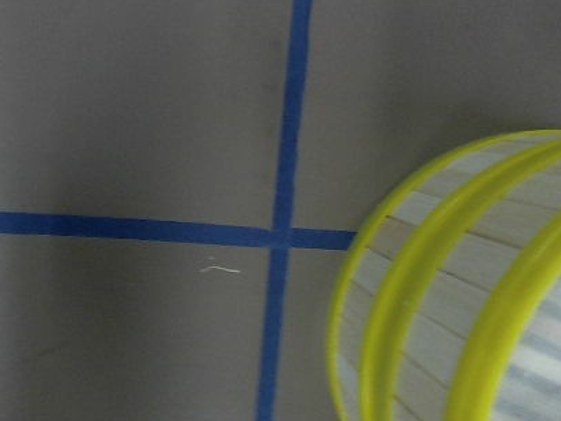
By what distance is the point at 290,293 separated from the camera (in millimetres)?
326

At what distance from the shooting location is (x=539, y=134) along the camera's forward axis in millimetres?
325

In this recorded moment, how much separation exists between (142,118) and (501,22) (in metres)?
0.18

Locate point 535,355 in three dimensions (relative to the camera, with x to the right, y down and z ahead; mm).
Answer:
(100, 57, 254)

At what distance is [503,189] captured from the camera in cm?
25.1

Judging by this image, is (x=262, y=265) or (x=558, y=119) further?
(x=558, y=119)

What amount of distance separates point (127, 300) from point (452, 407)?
16.5cm

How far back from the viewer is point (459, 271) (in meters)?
0.23

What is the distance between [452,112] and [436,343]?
0.14 m

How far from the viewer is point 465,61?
0.33 meters

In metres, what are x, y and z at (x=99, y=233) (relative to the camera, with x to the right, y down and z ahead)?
(-0.087, 0.011, 0.302)

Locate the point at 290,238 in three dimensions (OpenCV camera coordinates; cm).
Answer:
(0.5, 1.4, 32.2)

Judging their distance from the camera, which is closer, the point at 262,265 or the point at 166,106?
the point at 166,106

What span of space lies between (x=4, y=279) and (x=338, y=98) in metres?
0.18

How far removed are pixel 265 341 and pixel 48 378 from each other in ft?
0.36

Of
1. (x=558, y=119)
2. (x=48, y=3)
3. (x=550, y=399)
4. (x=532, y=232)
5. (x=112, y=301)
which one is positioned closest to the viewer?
(x=532, y=232)

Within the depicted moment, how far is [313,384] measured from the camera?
336mm

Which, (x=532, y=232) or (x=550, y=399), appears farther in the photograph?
(x=550, y=399)

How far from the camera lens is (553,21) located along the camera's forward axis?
0.34 meters

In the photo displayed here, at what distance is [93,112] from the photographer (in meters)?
0.29

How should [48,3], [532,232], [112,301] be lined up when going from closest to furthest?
[532,232] → [48,3] → [112,301]

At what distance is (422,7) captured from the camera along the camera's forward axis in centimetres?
32.1

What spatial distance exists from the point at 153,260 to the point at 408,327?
130 millimetres
